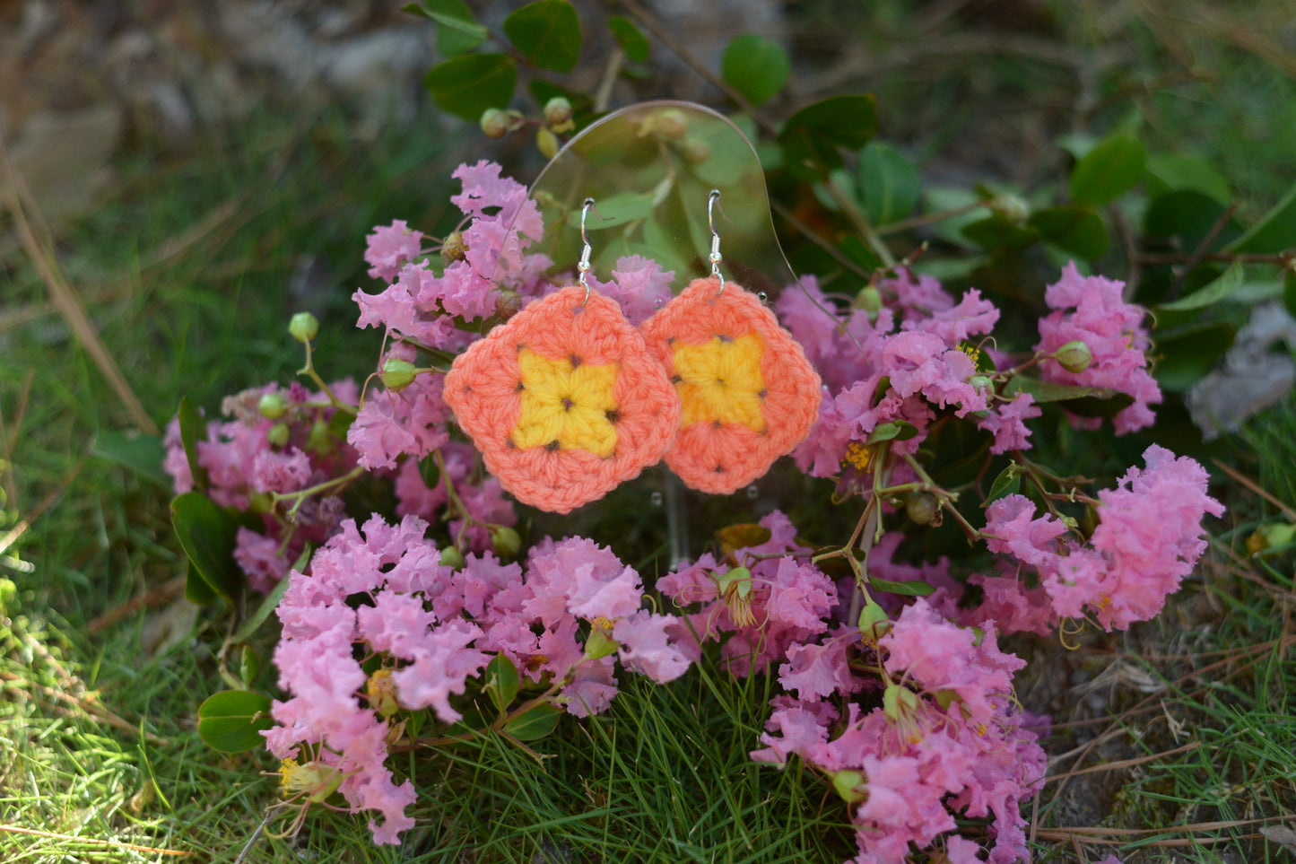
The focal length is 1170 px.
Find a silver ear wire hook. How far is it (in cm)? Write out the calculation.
Pixel: (714, 238)
Edge pixels: (712, 189), (718, 296)
Size in pixels = √((718 − 712)² + (296 − 189)²) = 107 px
Actual size ≈ 2.1 cm
Depth = focal length × actual size ÷ size in pixels = 1170 × 2.1 ÷ 107 = 23.0 cm
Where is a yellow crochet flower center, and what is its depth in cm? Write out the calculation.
Pixel: (567, 405)
Edge pixels: (517, 363), (616, 432)
Size in pixels = √((616 − 517)² + (432 − 363)²) = 121 px
Actual size ≈ 2.3 cm
Depth = focal length × actual size ÷ size in pixels = 1170 × 2.3 ÷ 121 = 22.2 cm
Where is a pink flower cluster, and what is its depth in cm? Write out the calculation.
Pixel: (443, 643)
Edge pixels: (280, 683), (673, 616)
Size in pixels = √((673 − 280)² + (683 − 616)²) = 399 px
Actual size ≈ 7.6 cm
Depth = focal length × actual size ÷ size in pixels = 1170 × 7.6 ÷ 399 = 22.3 cm
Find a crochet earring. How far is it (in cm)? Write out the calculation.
Pixel: (564, 398)
Edge pixels: (564, 510), (585, 201)
Size in pixels = √((585 − 564)² + (510 − 201)²) = 310 px
Actual size ≈ 6.0 cm
Depth = focal length × actual size ÷ size in pixels = 1170 × 6.0 ÷ 310 = 22.6 cm
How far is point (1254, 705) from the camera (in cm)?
25.1
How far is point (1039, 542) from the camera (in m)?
0.23
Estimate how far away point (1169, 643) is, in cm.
26.5
